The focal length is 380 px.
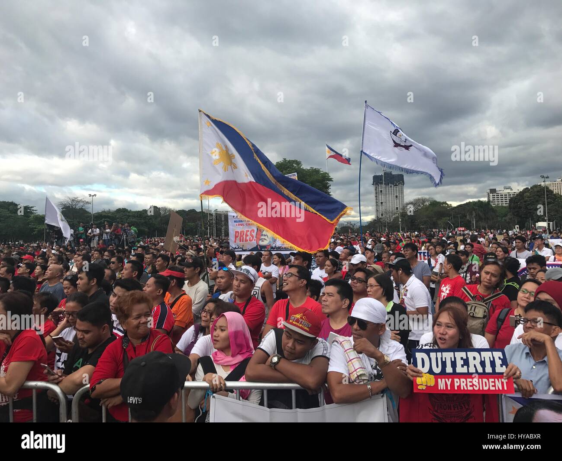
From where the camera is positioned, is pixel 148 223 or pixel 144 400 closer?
pixel 144 400

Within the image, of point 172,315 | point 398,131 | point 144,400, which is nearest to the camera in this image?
point 144,400

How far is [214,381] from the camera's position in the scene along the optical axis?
8.92ft

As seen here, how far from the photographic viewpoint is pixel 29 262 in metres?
8.28

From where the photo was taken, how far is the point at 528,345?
109 inches

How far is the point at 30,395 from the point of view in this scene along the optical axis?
308 centimetres

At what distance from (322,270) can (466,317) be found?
212 inches

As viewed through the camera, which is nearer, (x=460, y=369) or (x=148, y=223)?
(x=460, y=369)

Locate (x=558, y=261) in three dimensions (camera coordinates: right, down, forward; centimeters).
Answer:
(612, 68, 840)

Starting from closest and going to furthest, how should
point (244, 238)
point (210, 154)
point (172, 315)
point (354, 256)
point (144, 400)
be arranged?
point (144, 400)
point (172, 315)
point (210, 154)
point (354, 256)
point (244, 238)

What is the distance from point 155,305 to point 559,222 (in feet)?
258

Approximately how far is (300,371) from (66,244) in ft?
64.4

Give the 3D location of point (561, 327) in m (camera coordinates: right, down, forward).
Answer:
(2.15, 0.74, 2.91)

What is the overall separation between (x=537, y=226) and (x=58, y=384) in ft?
199

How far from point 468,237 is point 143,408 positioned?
21153mm

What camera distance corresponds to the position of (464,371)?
7.96 ft

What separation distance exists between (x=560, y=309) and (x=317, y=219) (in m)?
4.07

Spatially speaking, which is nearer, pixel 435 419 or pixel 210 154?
pixel 435 419

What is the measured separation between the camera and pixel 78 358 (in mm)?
3265

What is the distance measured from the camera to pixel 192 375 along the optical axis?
3.63m

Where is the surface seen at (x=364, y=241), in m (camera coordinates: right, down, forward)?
(5.09, 0.67, 23.25)

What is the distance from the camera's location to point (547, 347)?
2.60m

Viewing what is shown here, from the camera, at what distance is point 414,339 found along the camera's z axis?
492 cm
